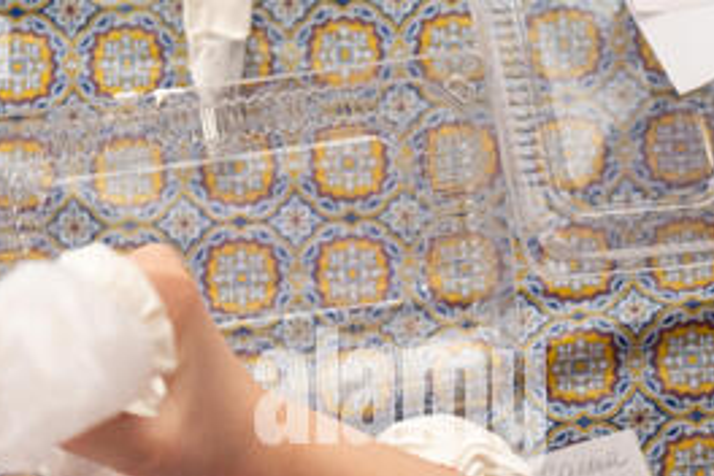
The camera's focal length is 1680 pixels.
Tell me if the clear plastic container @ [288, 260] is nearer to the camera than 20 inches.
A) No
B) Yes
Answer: A)
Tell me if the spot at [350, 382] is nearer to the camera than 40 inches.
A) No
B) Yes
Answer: B)
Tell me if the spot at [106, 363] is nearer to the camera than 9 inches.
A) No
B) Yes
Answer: A)
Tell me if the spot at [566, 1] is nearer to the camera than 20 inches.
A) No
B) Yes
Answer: A)
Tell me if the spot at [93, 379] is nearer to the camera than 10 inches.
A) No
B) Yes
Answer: A)
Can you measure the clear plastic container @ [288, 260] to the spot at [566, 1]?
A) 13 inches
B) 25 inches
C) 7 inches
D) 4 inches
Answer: C)
